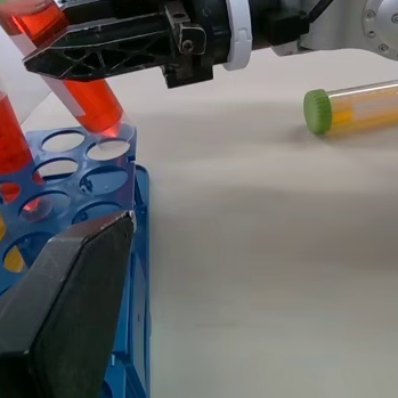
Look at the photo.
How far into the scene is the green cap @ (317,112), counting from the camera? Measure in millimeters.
357 millimeters
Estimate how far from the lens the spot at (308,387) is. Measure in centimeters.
21.0 centimeters
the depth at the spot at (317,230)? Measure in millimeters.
289 millimeters
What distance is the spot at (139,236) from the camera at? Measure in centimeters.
28.8 centimeters
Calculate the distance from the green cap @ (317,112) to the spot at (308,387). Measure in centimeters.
22.3 centimeters
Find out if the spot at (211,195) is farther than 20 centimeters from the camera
Yes
